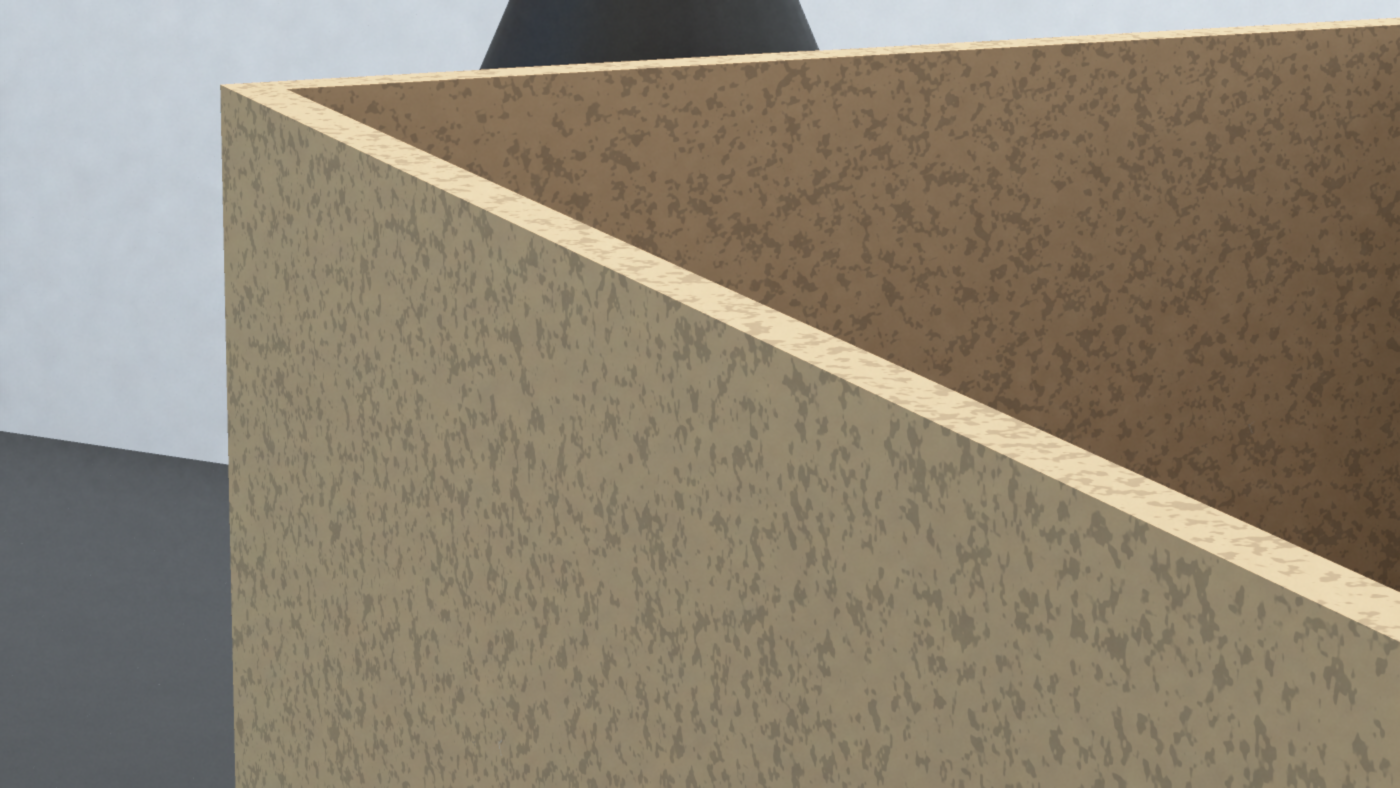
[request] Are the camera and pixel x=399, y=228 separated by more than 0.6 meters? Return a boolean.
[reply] false
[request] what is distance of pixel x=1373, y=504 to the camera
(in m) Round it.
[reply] 0.57
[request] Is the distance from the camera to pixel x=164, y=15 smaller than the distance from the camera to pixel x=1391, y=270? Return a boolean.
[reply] false
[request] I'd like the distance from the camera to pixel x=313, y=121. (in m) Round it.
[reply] 0.46
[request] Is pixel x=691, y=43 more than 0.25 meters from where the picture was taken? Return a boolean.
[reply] true
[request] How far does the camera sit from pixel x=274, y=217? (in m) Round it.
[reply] 0.47
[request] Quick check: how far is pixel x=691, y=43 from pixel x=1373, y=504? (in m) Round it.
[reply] 0.13
